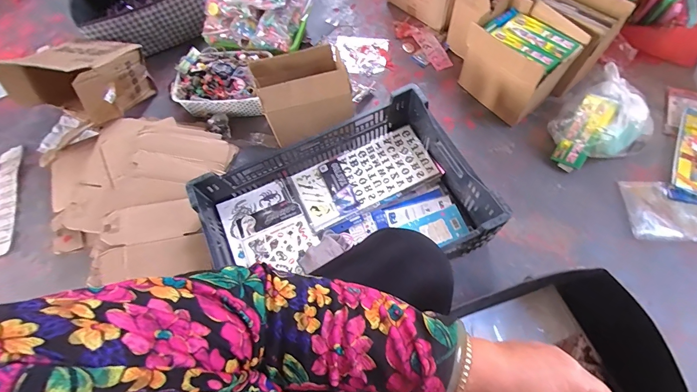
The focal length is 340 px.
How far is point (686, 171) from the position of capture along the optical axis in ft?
2.811

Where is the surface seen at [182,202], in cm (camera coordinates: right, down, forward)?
(-42.0, 1.6, 85.0)

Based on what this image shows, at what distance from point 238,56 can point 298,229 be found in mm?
569

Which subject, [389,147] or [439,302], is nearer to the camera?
[439,302]

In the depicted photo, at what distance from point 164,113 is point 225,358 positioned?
1181mm

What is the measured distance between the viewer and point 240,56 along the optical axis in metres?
1.006

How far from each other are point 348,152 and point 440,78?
42.7cm

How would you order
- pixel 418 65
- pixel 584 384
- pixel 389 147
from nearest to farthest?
pixel 584 384 < pixel 389 147 < pixel 418 65

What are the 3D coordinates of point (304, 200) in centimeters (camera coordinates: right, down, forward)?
(-11.3, 1.2, 86.8)

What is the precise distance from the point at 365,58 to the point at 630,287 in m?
0.969

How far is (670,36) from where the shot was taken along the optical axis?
0.983 m

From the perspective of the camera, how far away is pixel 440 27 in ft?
3.682

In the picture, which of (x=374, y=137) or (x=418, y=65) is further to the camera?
(x=418, y=65)

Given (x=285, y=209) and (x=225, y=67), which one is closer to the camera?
(x=285, y=209)

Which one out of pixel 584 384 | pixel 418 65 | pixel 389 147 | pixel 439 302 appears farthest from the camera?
pixel 418 65

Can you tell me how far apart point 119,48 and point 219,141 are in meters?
0.468

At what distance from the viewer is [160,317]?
217 millimetres

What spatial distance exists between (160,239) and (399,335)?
2.452ft

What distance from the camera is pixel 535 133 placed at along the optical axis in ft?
3.184

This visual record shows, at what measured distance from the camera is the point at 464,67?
0.981 m

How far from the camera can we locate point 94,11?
3.666ft

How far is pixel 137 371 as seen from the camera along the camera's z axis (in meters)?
0.171

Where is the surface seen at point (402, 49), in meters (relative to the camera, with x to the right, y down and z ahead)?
(0.185, -0.498, 1.136)
